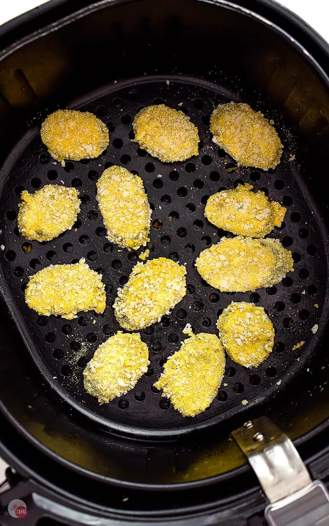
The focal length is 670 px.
What's the real length of the fried pickle chip at (244, 263), longest dimension? Measure in inches. Answer: 2.4 in.
Can you estimate how wide the fried pickle chip at (244, 263) actually is? Measure in inches. Answer: 1.3 in.
